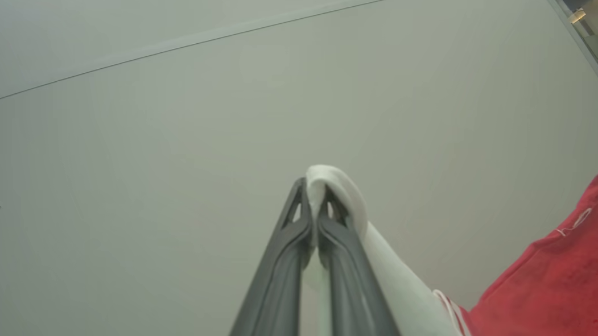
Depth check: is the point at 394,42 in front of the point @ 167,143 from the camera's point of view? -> No.
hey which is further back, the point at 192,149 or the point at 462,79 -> The point at 462,79.
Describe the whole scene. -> A dark gripper reaches up from the bottom of the view, with white material at its tips. Behind it is a broad, plain, pale grey-green surface with a thin dark line running across its upper part. Something red, which looks like fabric, is at the right edge.
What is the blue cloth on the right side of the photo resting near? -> The cloth on the right is red, not blue.
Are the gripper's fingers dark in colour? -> Yes, they're dark grey.
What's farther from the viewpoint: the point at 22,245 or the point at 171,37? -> The point at 171,37.
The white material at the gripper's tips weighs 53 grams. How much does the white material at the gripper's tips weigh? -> 53 grams
